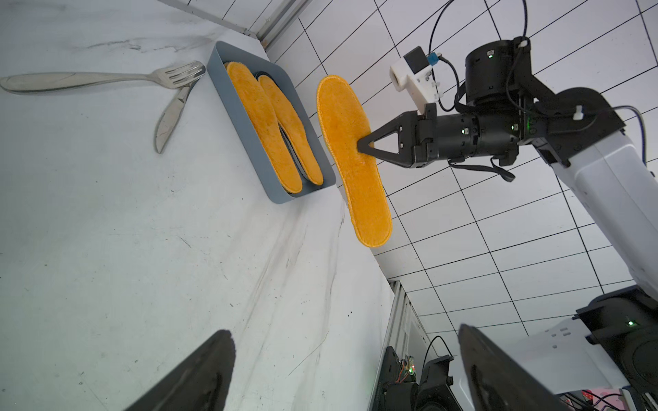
Input: How far apart are the blue-grey storage box seen at 242,124 and the fork seen at 107,77 in real space, point to point?
Output: approximately 6.2 in
Input: How far apart are the spot at 293,115 and the spot at 150,342 in real space, point to point?
Output: approximately 16.6 in
Input: How far apart are the spot at 546,40 and the knife seen at 171,117 in real space, point to point?
Output: approximately 24.6 in
Input: How far apart are the spot at 580,326 and the spot at 566,110 in real space, point to point?
Output: approximately 10.2 in
Input: How far apart are the spot at 489,130 and the spot at 473,178 in real space, point to point?
Output: approximately 11.6 in
